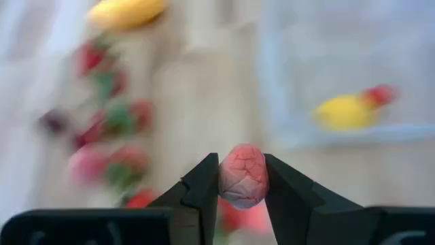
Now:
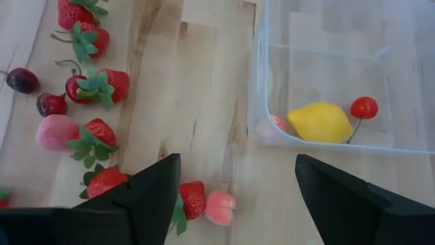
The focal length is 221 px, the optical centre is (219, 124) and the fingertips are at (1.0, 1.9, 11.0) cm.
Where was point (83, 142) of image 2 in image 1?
[113, 168]
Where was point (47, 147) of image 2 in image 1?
[79, 179]
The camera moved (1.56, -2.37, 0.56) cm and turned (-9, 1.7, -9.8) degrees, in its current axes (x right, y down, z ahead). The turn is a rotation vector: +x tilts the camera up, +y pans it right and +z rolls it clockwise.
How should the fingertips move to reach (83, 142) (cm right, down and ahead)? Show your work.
In image 1: (113, 168)
Lens distortion: small
With the camera's turn undone = (113, 168) rotated by (9, -1.7, 9.8) degrees = (103, 114)
Shift in y = 114 - 142 = -28 px
Pixels from centre = 114 - 124 = -10 px
Depth = (focal length * move down - pixels from centre * move ahead) / shift = (221 * (-2.37) - (-10) * 0.56) / (-28) = (-523.77 - (-5.6)) / (-28) = -518.17 / (-28) = 18.5 cm
Right of the camera = (x - centre x) * depth / focal length = (83 - 219) * 18.5 / 221 = -11.4 cm
Down from the camera = (y - centre y) * depth / focal length = (142 - 124) * 18.5 / 221 = 1.5 cm
Offset = (right, down, depth) - fingertips = (-11.4, 1.5, 18.5) - (1.0, 1.9, 11.0) = (-12.4, -0.4, 7.5) cm
Between the fingers? no
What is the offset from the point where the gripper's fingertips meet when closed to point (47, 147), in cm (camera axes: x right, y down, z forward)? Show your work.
In image 1: (79, 179)
Lens distortion: small
With the camera's turn undone = (79, 179) rotated by (9, -1.7, 9.8) degrees = (68, 119)
Shift in y = 119 - 147 = -28 px
Pixels from centre = 119 - 124 = -5 px
Depth = (focal length * move down - pixels from centre * move ahead) / shift = (221 * (-2.37) - (-5) * 0.56) / (-28) = (-523.77 - (-2.8)) / (-28) = -520.97 / (-28) = 18.6 cm
Right of the camera ~ -14.7 cm
Down from the camera ~ 1.9 cm
Offset = (right, down, depth) - fingertips = (-14.7, 1.9, 18.6) - (1.0, 1.9, 11.0) = (-15.7, 0.0, 7.6) cm
Between the fingers? no
